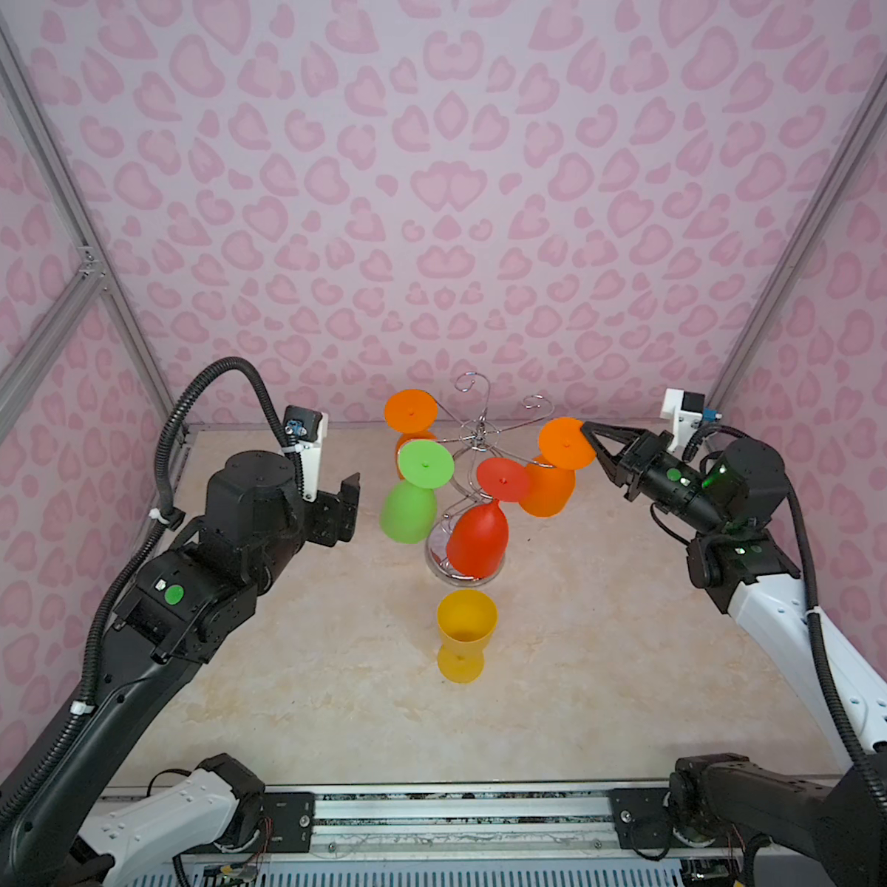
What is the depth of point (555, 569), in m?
1.00
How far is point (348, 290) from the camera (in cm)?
102.1
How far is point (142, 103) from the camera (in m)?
0.79
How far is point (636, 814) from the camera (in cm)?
74.6
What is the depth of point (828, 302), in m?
0.92
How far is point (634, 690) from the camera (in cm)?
86.7
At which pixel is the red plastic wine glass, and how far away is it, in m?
(476, 543), 0.771 m
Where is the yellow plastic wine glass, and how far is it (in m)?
(466, 624), 0.850 m
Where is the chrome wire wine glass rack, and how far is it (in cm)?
(478, 442), 77.4 cm
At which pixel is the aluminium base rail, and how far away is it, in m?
(294, 834), 0.738 m
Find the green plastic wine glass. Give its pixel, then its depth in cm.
(407, 506), 79.4 cm
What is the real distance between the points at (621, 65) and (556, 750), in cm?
97.9
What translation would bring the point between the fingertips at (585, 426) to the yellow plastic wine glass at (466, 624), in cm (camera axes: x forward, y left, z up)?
13.2, 14.1, -29.5
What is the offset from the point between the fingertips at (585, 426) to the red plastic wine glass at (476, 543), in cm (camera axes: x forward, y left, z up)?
5.3, 13.5, -15.9
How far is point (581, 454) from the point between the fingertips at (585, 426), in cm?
4.1
